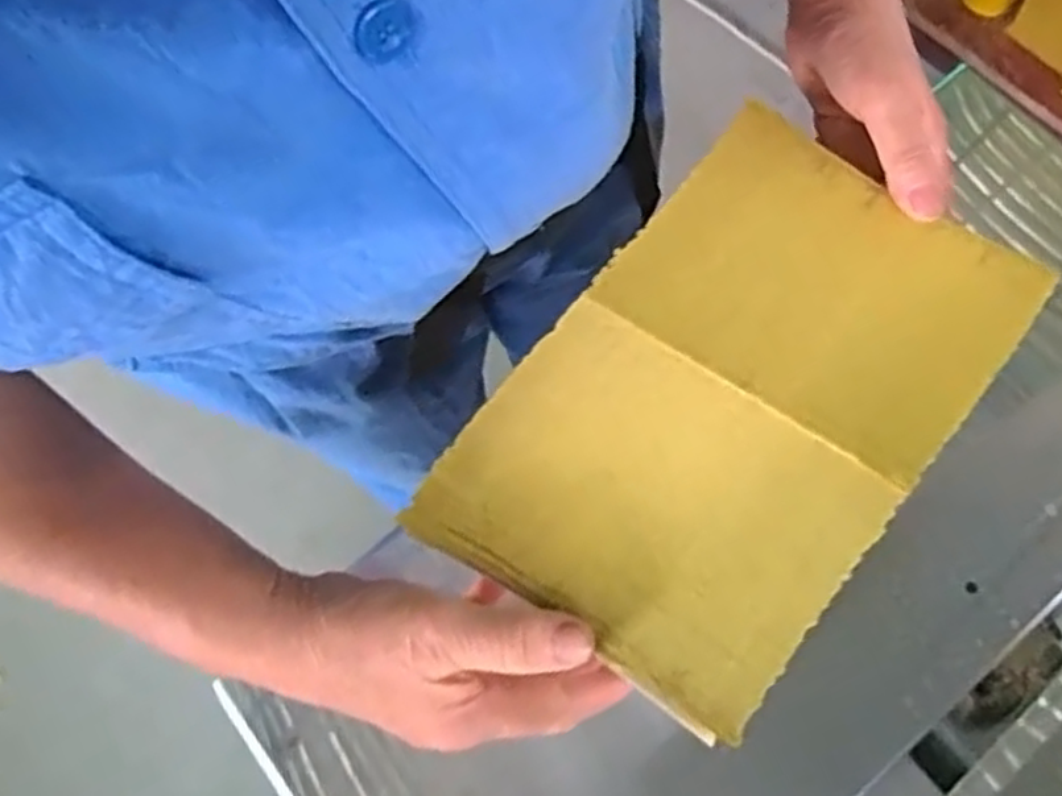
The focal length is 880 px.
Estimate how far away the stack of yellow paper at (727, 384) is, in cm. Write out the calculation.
Edge pixels: (958, 222), (635, 686)
True size ≈ 24.1 cm
Apparent size = √((958 - 635)² + (686 - 222)²) = 565 px
Distance = focal length · true size / apparent size = 880 · 24.1 / 565 = 37.5 cm
